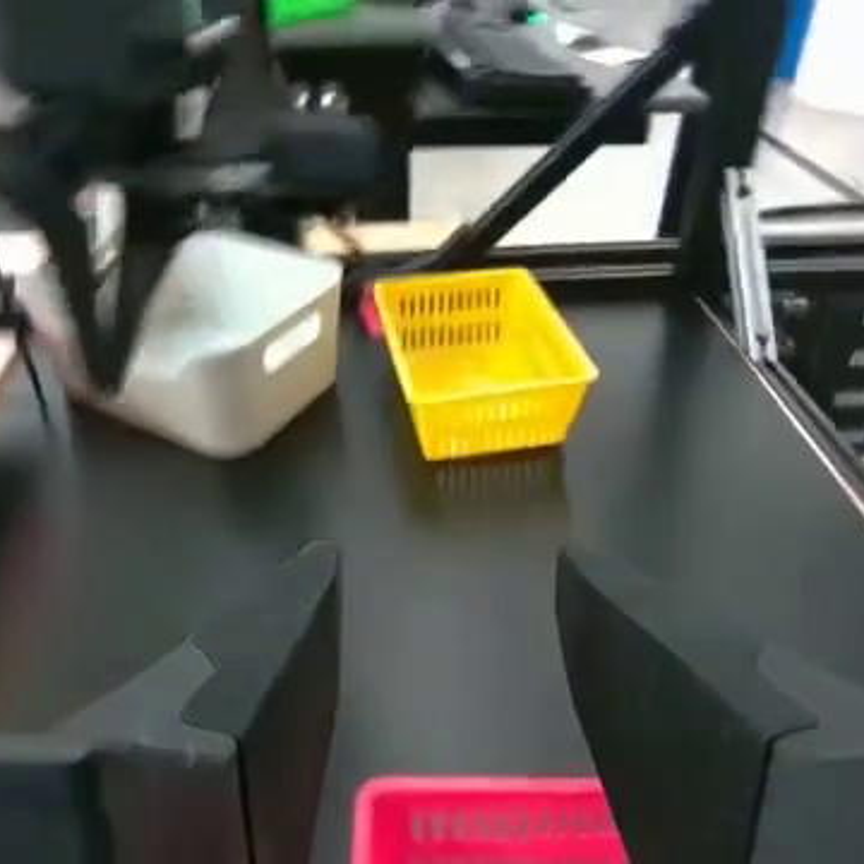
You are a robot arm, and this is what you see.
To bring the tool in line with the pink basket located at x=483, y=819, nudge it right.
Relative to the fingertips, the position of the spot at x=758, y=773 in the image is lower.
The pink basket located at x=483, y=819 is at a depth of 10.3 inches.
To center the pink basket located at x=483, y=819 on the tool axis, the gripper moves 0.9 inches right and 6.1 inches down.
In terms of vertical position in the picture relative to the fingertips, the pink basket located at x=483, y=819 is further down.
